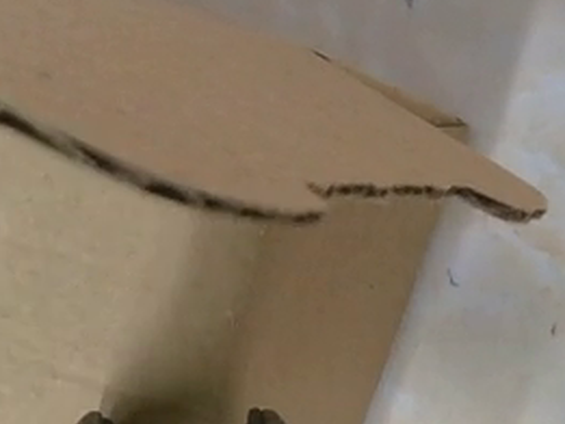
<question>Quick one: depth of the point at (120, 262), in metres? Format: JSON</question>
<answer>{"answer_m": 0.141}</answer>
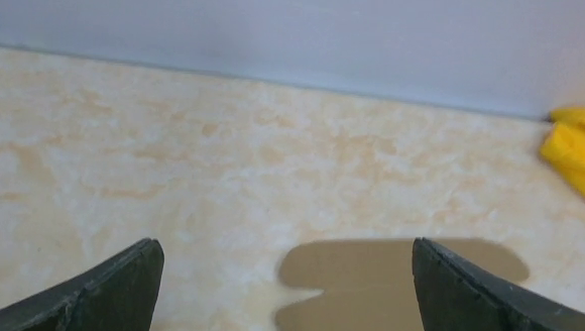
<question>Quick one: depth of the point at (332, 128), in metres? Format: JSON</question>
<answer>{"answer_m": 0.513}</answer>
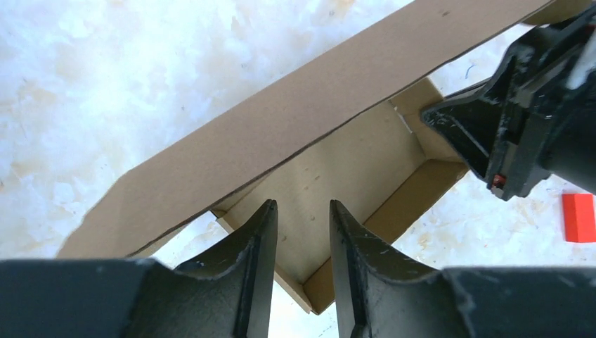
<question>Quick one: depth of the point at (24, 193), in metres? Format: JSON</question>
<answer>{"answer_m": 0.221}</answer>
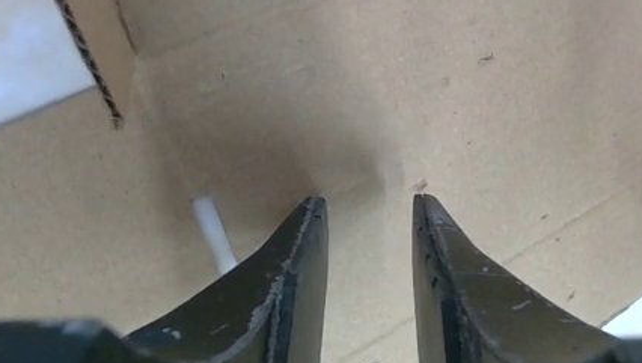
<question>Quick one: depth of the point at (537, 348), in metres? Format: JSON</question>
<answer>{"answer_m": 0.067}</answer>
